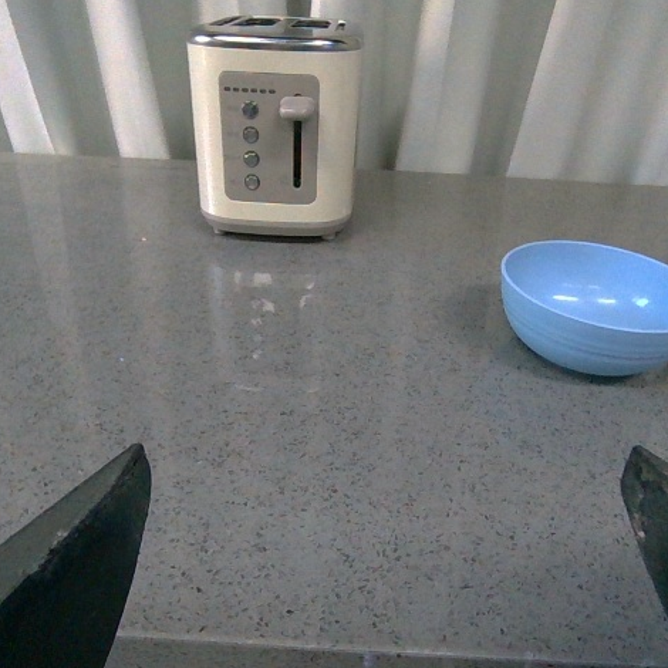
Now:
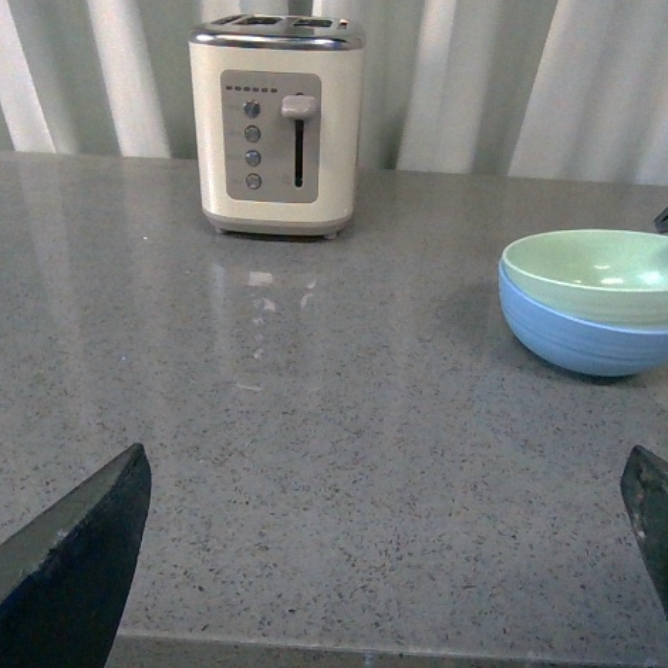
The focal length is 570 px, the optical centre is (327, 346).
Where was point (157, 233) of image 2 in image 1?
[155, 234]
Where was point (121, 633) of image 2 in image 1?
[120, 634]
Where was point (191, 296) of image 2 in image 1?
[189, 297]
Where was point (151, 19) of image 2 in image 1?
[149, 20]
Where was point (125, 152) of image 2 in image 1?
[124, 153]
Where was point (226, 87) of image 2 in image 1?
[224, 88]
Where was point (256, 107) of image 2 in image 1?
[254, 108]
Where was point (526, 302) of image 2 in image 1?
[524, 302]
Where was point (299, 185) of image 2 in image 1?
[297, 186]
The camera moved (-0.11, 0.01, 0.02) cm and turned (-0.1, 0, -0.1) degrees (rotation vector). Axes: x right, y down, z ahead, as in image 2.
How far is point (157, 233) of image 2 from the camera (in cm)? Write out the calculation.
Match in image 1: (155, 234)
Lens distortion: small
With the camera's turn undone = (155, 234) rotated by (0.1, 0, 0.1) degrees = (155, 233)
Parallax in x = 155 - 157 = -2 px, too small to triangulate
Depth by eye ~ 56.7 cm
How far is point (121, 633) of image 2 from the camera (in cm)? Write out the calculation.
Match in image 1: (120, 634)
Lens distortion: small
With the camera's turn undone = (120, 634) rotated by (0.1, 0, 0.1) degrees = (120, 632)
Parallax in x = 120 - 121 = -1 px, too small to triangulate
Depth by eye ~ 22.4 cm
